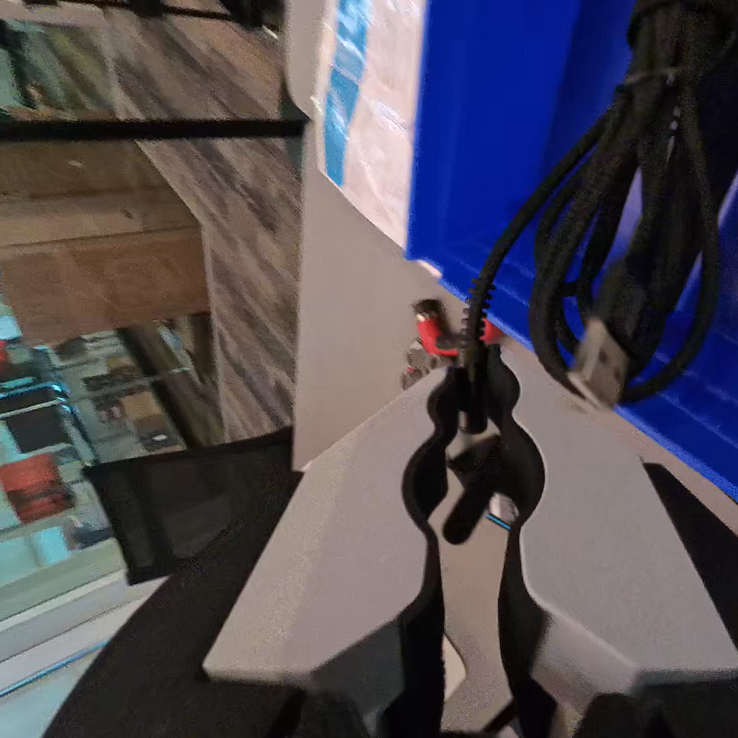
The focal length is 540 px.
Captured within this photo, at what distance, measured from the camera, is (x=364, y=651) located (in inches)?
2.53

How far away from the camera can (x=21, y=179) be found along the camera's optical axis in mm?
3390

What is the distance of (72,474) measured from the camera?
508.4cm

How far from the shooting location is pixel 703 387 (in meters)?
0.246

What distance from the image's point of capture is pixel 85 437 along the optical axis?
211.76 inches

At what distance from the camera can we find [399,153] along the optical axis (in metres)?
0.488

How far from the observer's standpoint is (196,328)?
12.632 ft

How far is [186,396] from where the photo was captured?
16.905ft

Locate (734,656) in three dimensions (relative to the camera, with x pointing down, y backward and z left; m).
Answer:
(0.034, -0.054, -0.043)

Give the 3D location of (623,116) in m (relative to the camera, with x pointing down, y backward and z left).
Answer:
(-0.057, -0.119, -0.059)

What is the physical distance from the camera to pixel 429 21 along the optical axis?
0.944 ft
